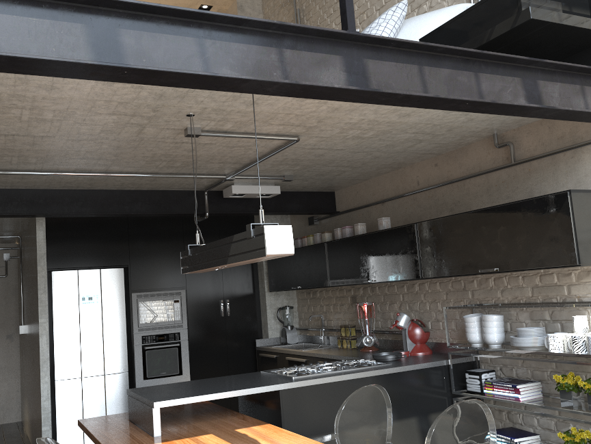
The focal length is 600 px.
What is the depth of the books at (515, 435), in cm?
395.9
